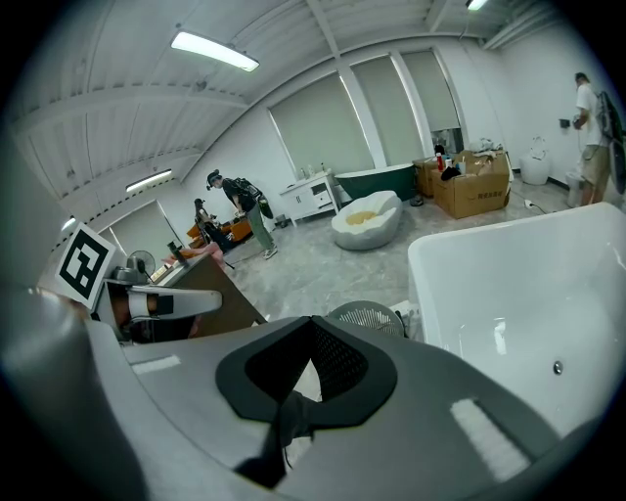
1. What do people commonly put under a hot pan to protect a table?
A trivet
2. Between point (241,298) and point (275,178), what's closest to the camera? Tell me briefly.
Looks like point (241,298).
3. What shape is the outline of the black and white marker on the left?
Square
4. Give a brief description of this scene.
A wide fisheye view shows a bright room with white walls, a grey floor and tall windows along the back. There are bathtubs, a white cabinet and cardboard boxes around the room, and a few people are standing or working in it. Part of the grey gripper device fills the bottom of the view.
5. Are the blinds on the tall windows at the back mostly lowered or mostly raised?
Mostly lowered
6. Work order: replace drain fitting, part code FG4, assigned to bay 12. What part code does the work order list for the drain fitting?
The part code listed is FG4.
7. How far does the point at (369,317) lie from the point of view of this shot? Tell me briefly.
Roughly 0.67 m from the viewpoint.
